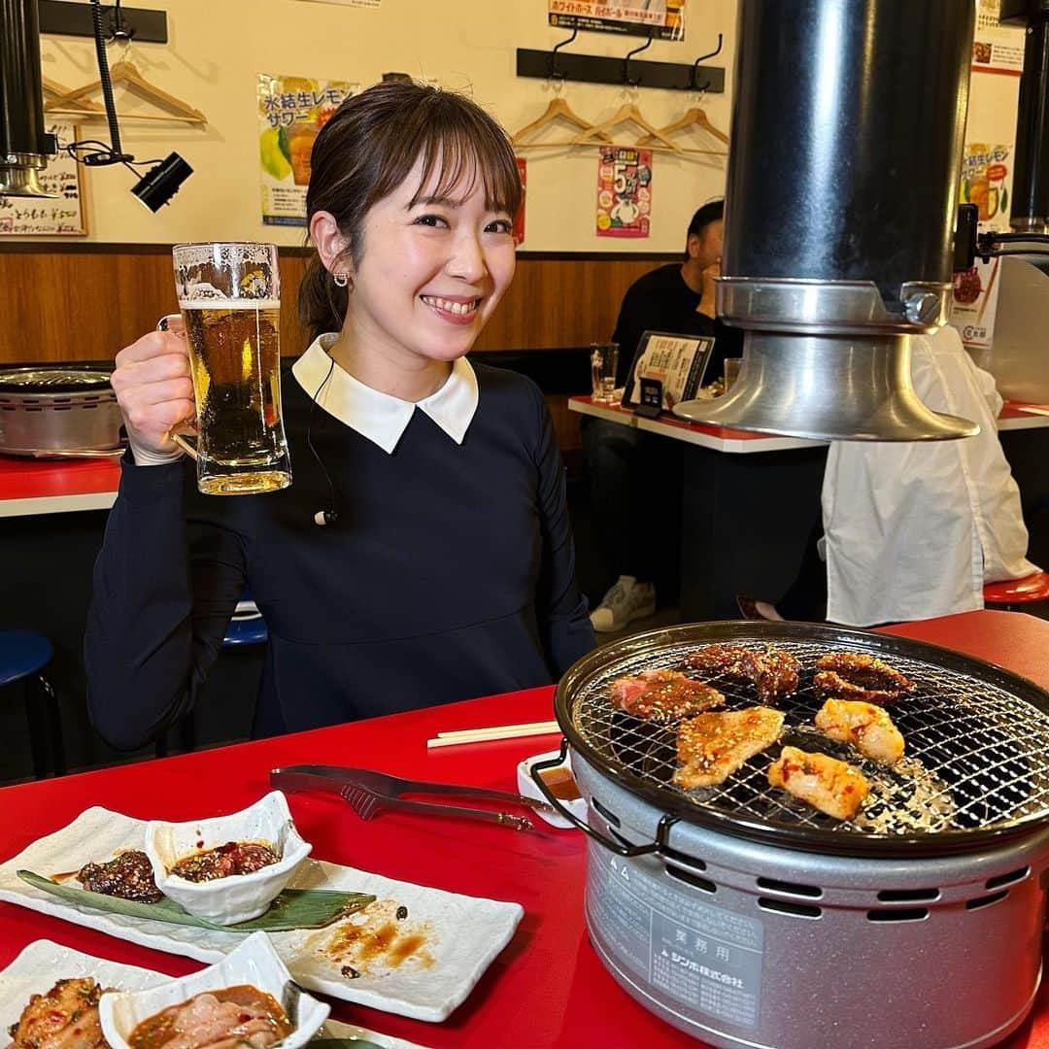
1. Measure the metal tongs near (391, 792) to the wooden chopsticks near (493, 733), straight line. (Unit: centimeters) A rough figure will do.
13
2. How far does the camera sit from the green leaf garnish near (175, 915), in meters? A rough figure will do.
1.00
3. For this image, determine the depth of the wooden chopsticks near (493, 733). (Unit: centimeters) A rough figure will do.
125
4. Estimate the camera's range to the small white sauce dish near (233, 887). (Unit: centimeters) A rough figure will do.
98
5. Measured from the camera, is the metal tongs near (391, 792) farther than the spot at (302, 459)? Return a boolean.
false
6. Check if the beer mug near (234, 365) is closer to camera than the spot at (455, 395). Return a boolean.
true
